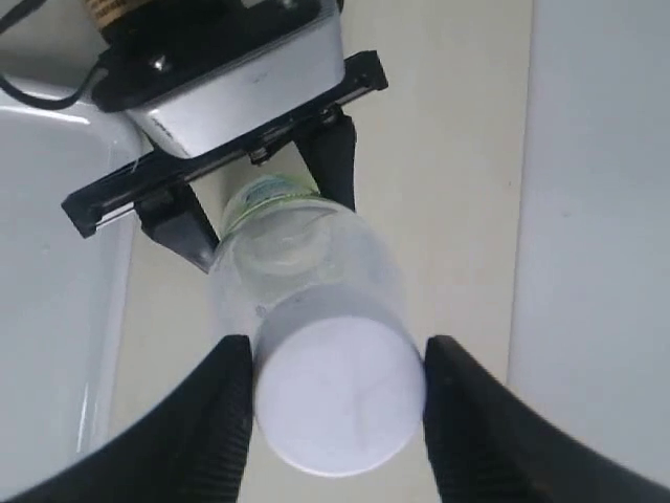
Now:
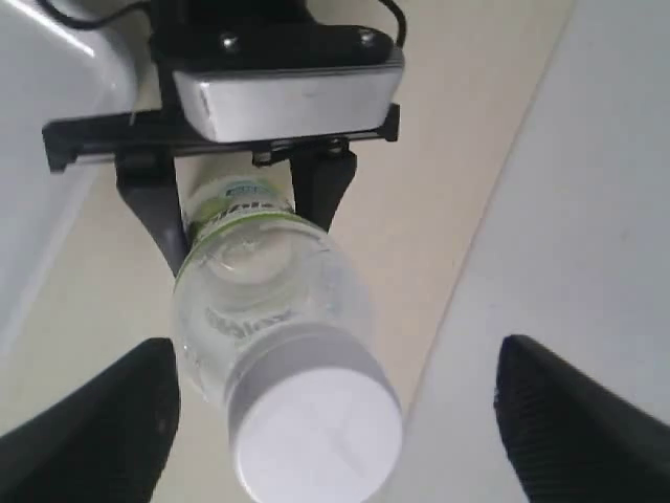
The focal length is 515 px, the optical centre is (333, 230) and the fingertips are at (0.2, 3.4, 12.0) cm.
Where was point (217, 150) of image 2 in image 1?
[221, 163]
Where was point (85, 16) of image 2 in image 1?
[68, 93]
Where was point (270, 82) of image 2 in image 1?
[211, 84]
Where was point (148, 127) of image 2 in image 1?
[149, 168]
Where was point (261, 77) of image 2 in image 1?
[201, 82]
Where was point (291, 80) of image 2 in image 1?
[229, 74]
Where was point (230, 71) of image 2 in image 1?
[174, 88]
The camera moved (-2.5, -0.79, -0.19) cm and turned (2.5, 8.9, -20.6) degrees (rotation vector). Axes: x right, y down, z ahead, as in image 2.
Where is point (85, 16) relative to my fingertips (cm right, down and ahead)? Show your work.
In image 1: (68, 93)
Lens distortion: small
With the camera's turn undone = (68, 93) rotated by (-2.5, -8.9, 20.6) degrees = (33, 0)
Shift in x = 33 - 85 = -52 px
Pixels from centre = 33 - 333 = -300 px
Depth = (focal length · move right - pixels from centre · move ahead) / shift = (515 · (-2.5) - (-300) · (-0.19)) / (-52) = (-1287.5 - 57) / (-52) = -1344.5 / (-52) = 25.9 cm
Right of the camera ≈ -12.4 cm
Down from the camera ≈ -10.7 cm
From the fingertips = (right, down, depth) - fingertips = (-12.4, -10.7, 25.9) - (0.2, 3.4, 12.0) = (-12.6, -14.1, 13.9) cm
Is that point where the fingertips would close? no
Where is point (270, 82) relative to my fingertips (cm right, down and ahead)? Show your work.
In image 1: (211, 84)
Lens distortion: small
With the camera's turn undone = (211, 84) rotated by (-2.5, -8.9, 20.6) degrees = (185, 53)
Shift in x = 185 - 270 = -85 px
Pixels from centre = 185 - 333 = -148 px
Depth = (focal length · move right - pixels from centre · move ahead) / shift = (515 · (-2.5) - (-148) · (-0.19)) / (-85) = (-1287.5 - 28.12) / (-85) = -1315.62 / (-85) = 15.5 cm
Right of the camera = (x - centre x) · depth / focal length = (270 - 333) · 15.5 / 515 = -1.9 cm
Down from the camera = (y - centre y) · depth / focal length = (82 - 230) · 15.5 / 515 = -4.5 cm
From the fingertips = (right, down, depth) - fingertips = (-1.9, -4.5, 15.5) - (0.2, 3.4, 12.0) = (-2.1, -7.9, 3.5) cm
Is that point where the fingertips would close? no
